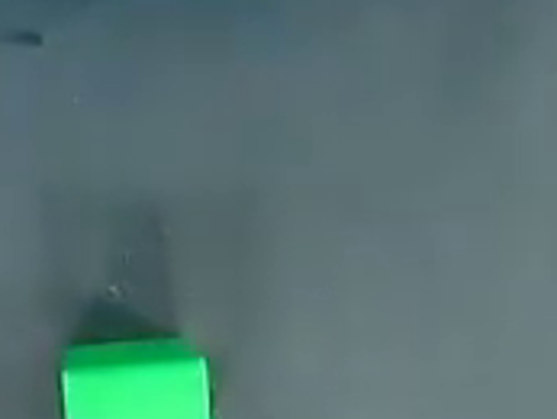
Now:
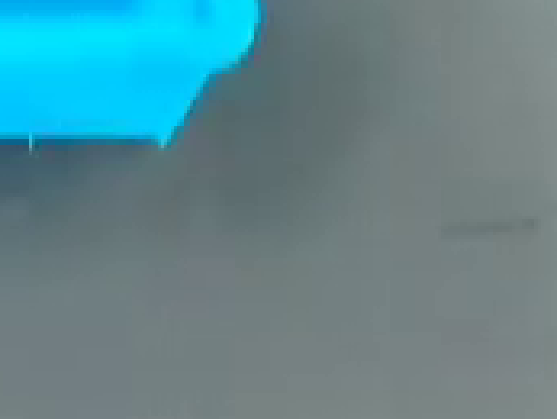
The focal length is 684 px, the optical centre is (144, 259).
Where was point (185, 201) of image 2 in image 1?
[366, 4]
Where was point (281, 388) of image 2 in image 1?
[456, 210]
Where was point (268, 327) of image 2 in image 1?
[447, 144]
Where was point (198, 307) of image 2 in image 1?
[379, 116]
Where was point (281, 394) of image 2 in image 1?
[456, 216]
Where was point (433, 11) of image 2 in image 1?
out of view
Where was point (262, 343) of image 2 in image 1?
[440, 160]
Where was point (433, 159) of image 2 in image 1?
out of view
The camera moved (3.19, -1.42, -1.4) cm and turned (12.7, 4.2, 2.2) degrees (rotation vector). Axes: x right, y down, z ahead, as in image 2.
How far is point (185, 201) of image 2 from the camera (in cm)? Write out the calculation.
Match in image 1: (366, 4)
Lens distortion: too large to triangulate
Estimated depth ≈ 19.0 cm
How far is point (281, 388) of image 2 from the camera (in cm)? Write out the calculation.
Match in image 1: (456, 210)
Lens distortion: too large to triangulate
Estimated depth ≈ 18.5 cm
